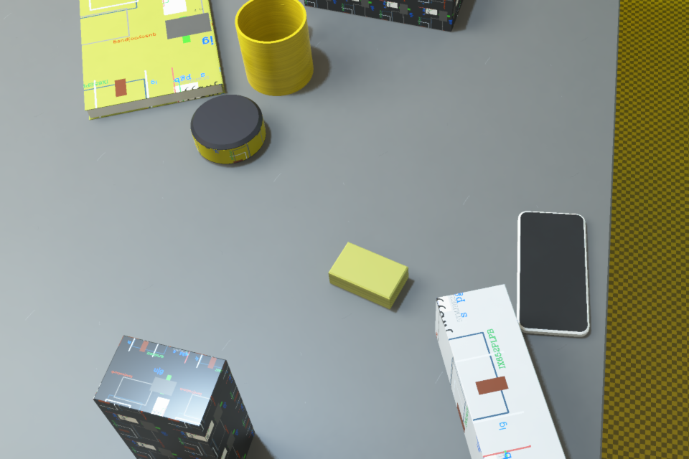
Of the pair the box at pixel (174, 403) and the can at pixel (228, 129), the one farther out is the can.
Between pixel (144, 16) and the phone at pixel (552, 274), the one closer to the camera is the phone at pixel (552, 274).
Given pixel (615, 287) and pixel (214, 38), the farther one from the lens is pixel (615, 287).
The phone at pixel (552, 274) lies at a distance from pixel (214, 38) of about 52.8 cm.
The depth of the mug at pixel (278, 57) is 104.5 cm.
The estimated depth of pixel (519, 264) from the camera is 92.9 cm.
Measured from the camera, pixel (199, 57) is 112.0 cm away.
